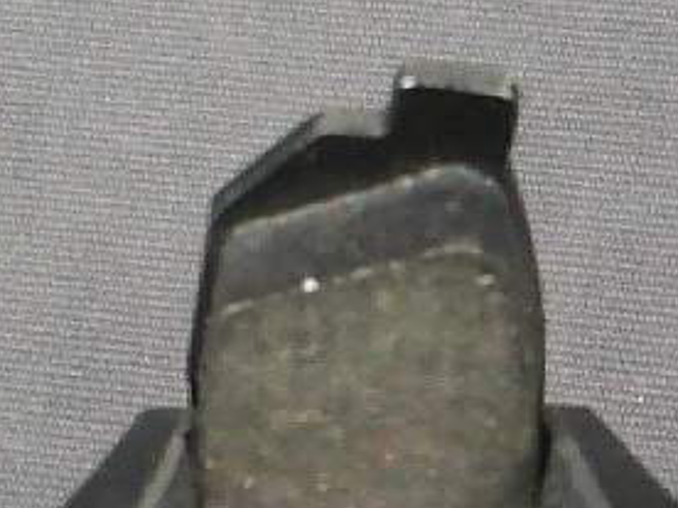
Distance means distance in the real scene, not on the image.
- dist the point at (352, 74) to the point at (571, 116): 6 cm
- dist the point at (62, 74) to the point at (116, 192): 4 cm
- dist the point at (433, 339) to the point at (170, 504): 3 cm
- the point at (116, 192) depth from viewpoint: 31 cm
- depth of the point at (249, 212): 12 cm
- the point at (170, 504) camera distance: 10 cm
- the point at (62, 74) depth value: 32 cm
- distant one of the point at (433, 339), the point at (571, 116): the point at (571, 116)
